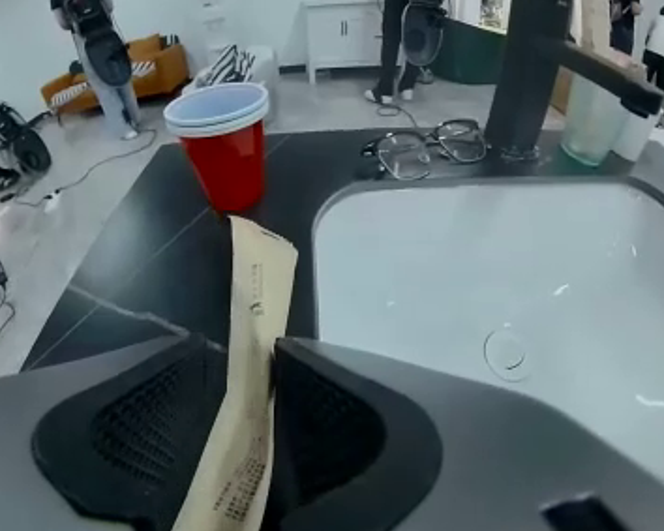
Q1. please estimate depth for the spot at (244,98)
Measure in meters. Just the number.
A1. 0.193

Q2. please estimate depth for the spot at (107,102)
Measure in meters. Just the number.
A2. 1.530

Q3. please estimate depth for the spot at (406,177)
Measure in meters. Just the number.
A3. 0.269

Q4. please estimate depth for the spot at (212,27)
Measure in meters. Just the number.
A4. 1.937

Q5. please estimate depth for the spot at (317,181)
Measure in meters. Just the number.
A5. 0.262

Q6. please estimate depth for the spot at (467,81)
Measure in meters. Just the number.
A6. 2.482

